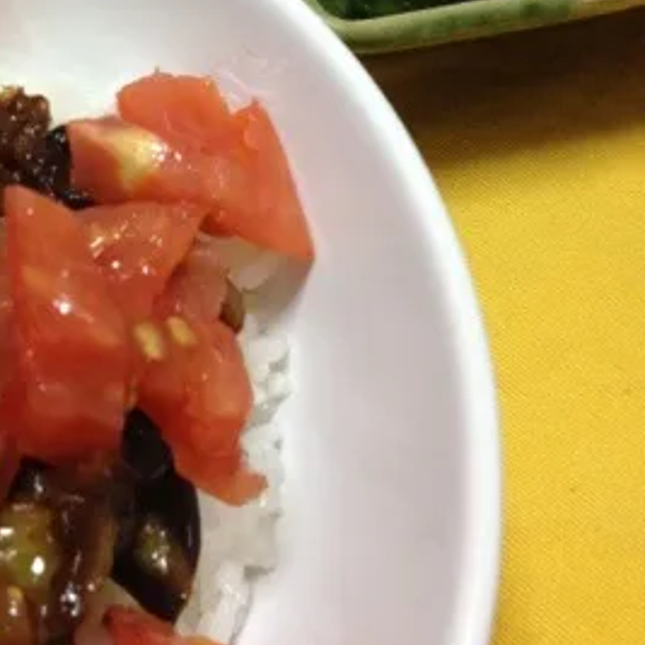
**If I'm looking through this camera, how far away is the chopped tomato at (59, 339)?**
11.7 inches

